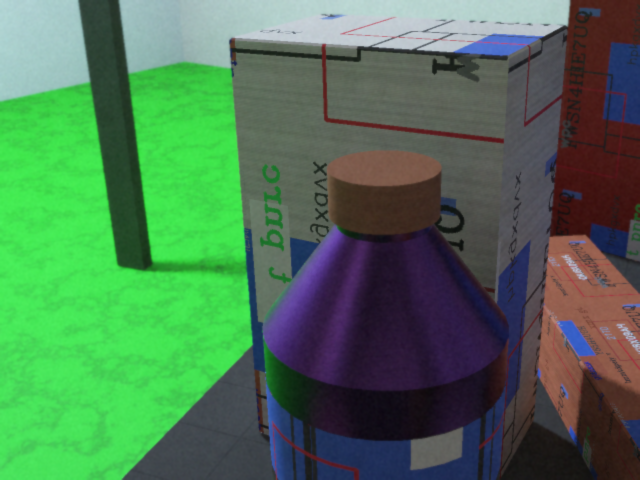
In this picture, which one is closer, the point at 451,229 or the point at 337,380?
the point at 337,380

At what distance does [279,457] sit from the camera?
228 mm

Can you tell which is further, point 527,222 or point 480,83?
point 527,222

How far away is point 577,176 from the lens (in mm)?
514

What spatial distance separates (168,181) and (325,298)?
8.090ft

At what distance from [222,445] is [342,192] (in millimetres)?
184

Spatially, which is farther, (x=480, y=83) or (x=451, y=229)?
(x=451, y=229)

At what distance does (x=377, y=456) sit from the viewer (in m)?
0.205

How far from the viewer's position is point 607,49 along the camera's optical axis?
1.558 ft

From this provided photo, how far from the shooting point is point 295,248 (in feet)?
1.004

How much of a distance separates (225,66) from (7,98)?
115.2 cm

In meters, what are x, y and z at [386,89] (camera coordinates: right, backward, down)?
(0.022, -0.262, -0.049)

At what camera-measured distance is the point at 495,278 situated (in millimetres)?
266

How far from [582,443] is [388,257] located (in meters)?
0.175

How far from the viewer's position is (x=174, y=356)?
5.269 ft

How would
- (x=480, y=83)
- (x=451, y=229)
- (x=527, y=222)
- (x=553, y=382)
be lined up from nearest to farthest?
(x=480, y=83)
(x=451, y=229)
(x=527, y=222)
(x=553, y=382)

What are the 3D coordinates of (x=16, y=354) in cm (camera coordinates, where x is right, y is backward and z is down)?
(-62.0, -163.4, 23.4)

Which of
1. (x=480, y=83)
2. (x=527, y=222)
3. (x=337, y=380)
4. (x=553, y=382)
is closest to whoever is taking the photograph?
(x=337, y=380)

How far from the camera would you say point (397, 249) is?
0.204 m

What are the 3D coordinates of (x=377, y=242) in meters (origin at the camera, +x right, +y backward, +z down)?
(0.015, -0.205, 0.001)

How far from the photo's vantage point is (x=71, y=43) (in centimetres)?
400.1

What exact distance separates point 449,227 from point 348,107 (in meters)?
0.053

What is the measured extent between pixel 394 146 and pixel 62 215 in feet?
7.330
